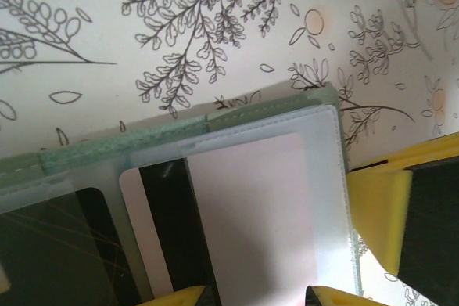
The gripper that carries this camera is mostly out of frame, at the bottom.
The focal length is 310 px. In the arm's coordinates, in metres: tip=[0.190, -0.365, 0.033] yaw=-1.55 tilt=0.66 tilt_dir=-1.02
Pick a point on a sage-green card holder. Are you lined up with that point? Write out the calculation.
Sage-green card holder: at (118, 144)
Spot straight below the gripper: (246, 291)
Error right in the picture ~ -0.034 m
Error up in the picture ~ 0.048 m
Picture right, in the arm's axes = (cos(yaw), sin(yaw)) = (cos(-1.55), sin(-1.55)) = (0.021, -1.000)
Picture up, in the arm's axes = (-sin(yaw), cos(yaw)) = (1.000, 0.021)
Move = error right * picture right + error up * picture up = -0.034 * (0.021, -1.000) + 0.048 * (1.000, 0.021) = (0.047, 0.035) m
Goal = tip + move = (0.190, -0.365) + (0.047, 0.035) = (0.237, -0.330) m
Length of the move = sqrt(0.047**2 + 0.035**2) = 0.059 m
Lined up (within 0.02 m)? 0.059 >= 0.02, so no
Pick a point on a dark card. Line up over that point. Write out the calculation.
Dark card: at (55, 259)
Spot straight below the gripper: (246, 291)
Error right in the picture ~ -0.051 m
Error up in the picture ~ 0.021 m
Picture right, in the arm's axes = (cos(yaw), sin(yaw)) = (cos(-1.55), sin(-1.55)) = (0.021, -1.000)
Picture up, in the arm's axes = (-sin(yaw), cos(yaw)) = (1.000, 0.021)
Move = error right * picture right + error up * picture up = -0.051 * (0.021, -1.000) + 0.021 * (1.000, 0.021) = (0.020, 0.051) m
Goal = tip + move = (0.190, -0.365) + (0.020, 0.051) = (0.210, -0.314) m
Length of the move = sqrt(0.020**2 + 0.051**2) = 0.055 m
Already lined up (within 0.02 m)? 0.055 >= 0.02, so no
